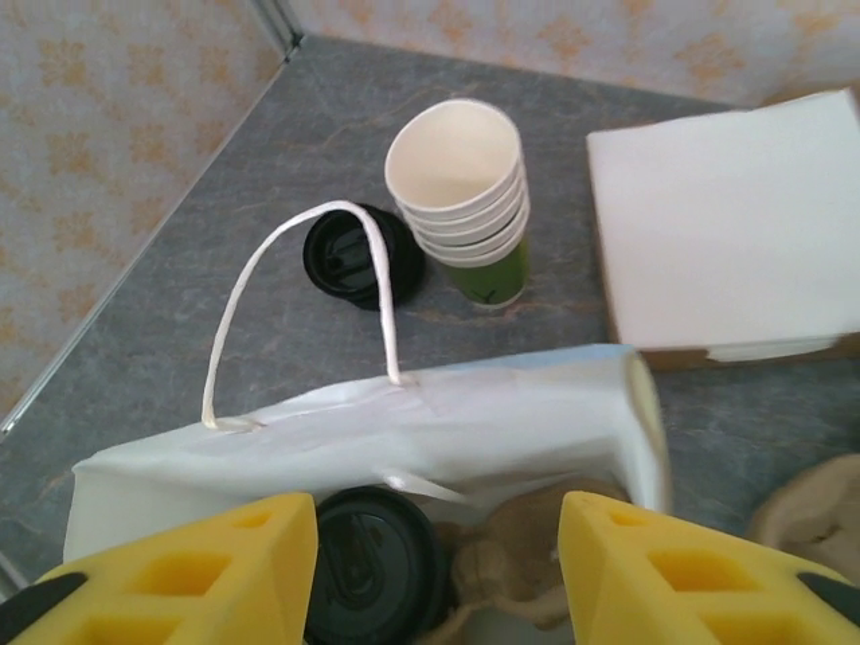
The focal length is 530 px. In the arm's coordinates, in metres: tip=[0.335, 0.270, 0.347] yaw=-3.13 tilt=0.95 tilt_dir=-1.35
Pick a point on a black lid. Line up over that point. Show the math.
Black lid: at (380, 578)
Going straight down, the gripper lands at: (563, 566)
Gap right in the image: about -0.086 m
Gap up in the image: about -0.009 m
Image right, in the arm's axes = (cos(yaw), sin(yaw)) = (cos(-3.13), sin(-3.13)) = (-1.000, -0.012)
Image up, in the arm's axes = (-sin(yaw), cos(yaw)) = (0.012, -1.000)
Move = gap right * image right + gap up * image up = -0.086 * (-1.000, -0.012) + (-0.009) * (0.012, -1.000) = (0.086, 0.010) m
Goal = tip + move = (0.335, 0.270) + (0.086, 0.010) = (0.421, 0.280) m
Length of the move = sqrt(0.086^2 + 0.010^2) = 0.087 m
Lined up already (within 0.02 m)? 0.087 >= 0.02, so no
